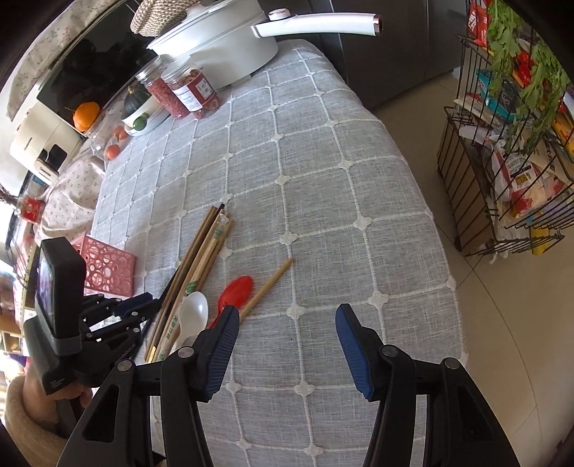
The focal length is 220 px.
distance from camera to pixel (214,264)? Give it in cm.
23.2 cm.
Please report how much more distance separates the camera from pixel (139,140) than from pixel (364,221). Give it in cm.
19.5 cm.
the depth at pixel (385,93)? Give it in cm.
50.5 cm.
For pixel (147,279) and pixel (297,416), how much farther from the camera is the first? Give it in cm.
10.3 cm.
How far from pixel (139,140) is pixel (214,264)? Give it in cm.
42.1 cm.
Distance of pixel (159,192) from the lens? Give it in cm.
30.2 cm.
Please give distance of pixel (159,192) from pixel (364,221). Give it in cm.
30.3 cm.
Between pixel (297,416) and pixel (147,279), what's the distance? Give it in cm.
25.4 cm.
